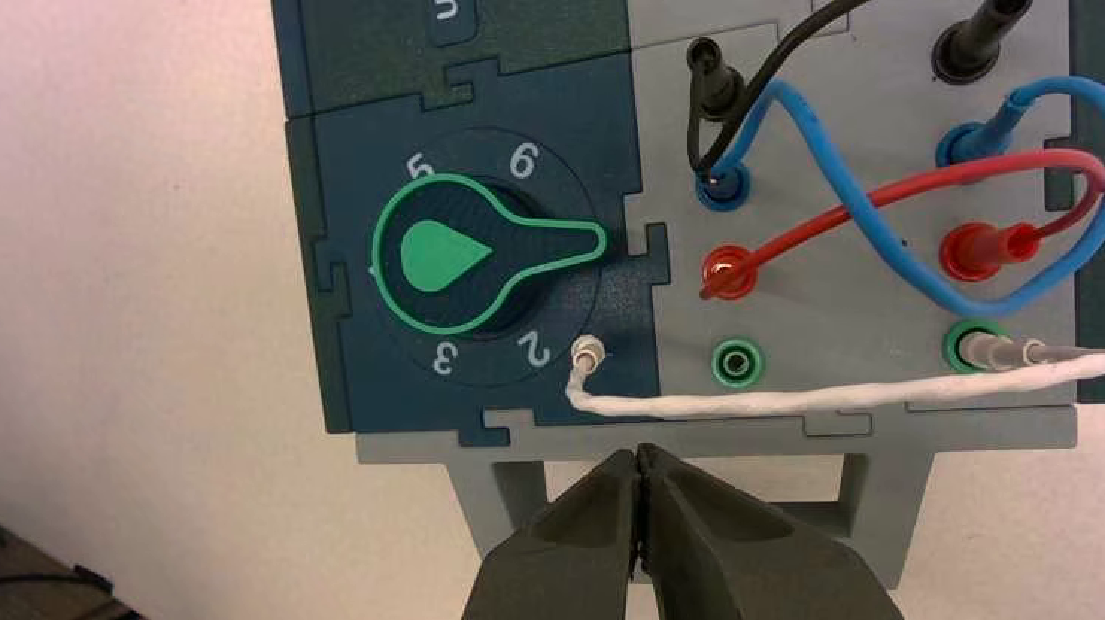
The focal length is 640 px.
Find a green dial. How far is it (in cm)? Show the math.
Location: (458, 263)
Opposite edges: (457, 334), (503, 202)
Apparent span = √((503 - 457)² + (334 - 202)²) = 140 px
Physical span ≈ 3.7 cm
Distance from the camera = focal length · physical span / apparent span = 640 · 3.7 / 140 = 16.9 cm
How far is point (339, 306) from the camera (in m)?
0.202
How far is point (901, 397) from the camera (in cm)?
15.5
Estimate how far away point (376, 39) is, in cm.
19.0
